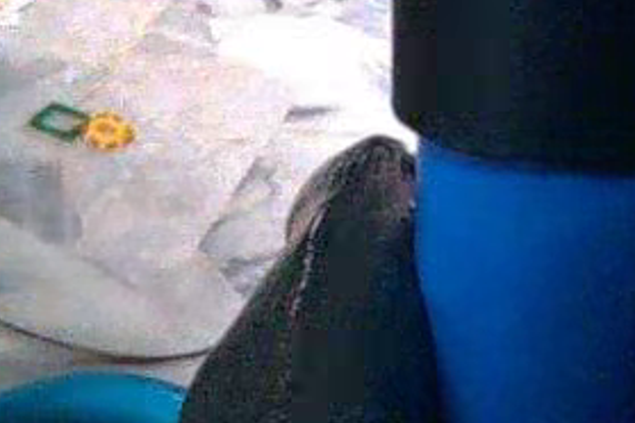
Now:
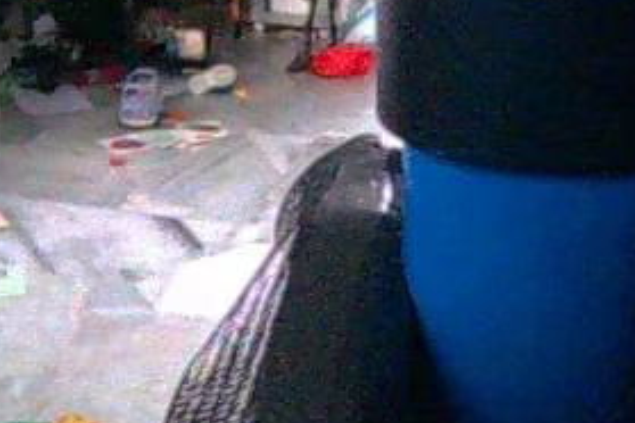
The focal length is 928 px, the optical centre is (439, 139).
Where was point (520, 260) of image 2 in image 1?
moved
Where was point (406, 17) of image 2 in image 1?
on the gripper
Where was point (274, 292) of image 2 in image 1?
on the gripper
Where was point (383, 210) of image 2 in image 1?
on the gripper
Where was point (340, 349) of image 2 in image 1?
on the gripper
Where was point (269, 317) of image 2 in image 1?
on the gripper
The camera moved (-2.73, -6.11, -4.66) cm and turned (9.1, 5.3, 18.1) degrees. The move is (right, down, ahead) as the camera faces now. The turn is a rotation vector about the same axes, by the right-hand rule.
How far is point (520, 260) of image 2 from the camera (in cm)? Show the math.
In image 1: it moved, so can't triangulate
Depth by eye ~ 6.3 cm
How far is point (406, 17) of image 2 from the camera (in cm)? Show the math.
In image 1: it moves with the camera, so can't triangulate
Depth by eye ~ 6.3 cm
